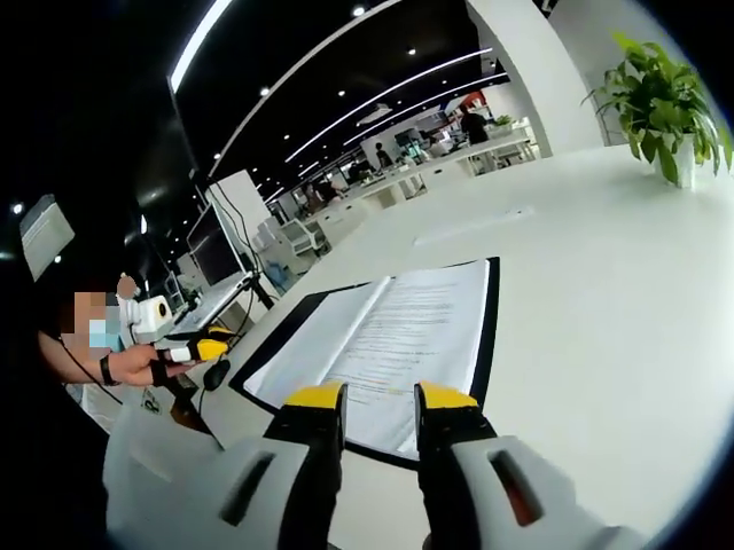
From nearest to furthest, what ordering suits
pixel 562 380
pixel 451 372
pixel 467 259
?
pixel 562 380 < pixel 451 372 < pixel 467 259

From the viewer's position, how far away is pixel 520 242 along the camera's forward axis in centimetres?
35.2

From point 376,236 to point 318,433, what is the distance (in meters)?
0.77

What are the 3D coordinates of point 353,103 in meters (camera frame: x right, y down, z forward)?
(-0.479, -3.699, 4.073)

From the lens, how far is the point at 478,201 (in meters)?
0.64

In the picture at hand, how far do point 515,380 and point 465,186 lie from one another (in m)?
0.87

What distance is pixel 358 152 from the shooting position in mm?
5219

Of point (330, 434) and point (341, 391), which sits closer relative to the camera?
point (330, 434)

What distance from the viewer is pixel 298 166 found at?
16.992 feet

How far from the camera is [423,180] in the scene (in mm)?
2288

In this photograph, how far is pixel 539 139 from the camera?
6.438 feet

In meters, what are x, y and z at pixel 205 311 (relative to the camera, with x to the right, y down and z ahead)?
(-0.482, 0.087, 0.557)

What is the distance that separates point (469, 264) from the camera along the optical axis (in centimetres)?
36.6

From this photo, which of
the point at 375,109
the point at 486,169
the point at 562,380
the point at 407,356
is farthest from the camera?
the point at 375,109

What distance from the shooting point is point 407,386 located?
0.730ft

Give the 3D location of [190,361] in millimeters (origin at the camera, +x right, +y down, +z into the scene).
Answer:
(-289, 126, 279)

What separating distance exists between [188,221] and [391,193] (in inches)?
171.37

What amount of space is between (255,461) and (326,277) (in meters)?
0.66

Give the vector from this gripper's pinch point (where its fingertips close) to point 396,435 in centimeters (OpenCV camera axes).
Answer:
(1.3, 7.1, 5.1)

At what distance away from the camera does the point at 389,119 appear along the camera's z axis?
5.16 meters

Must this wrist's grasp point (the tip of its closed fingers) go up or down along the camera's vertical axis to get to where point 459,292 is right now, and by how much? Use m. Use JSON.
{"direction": "up", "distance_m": 0.045}

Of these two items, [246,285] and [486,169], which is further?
[486,169]

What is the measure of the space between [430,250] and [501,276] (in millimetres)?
210

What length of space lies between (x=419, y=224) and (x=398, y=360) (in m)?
0.53

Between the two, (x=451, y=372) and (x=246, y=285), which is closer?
(x=451, y=372)

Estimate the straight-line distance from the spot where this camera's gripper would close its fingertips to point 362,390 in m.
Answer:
0.13

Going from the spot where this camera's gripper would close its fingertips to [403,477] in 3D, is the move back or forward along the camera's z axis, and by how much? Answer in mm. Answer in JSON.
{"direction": "forward", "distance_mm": 20}
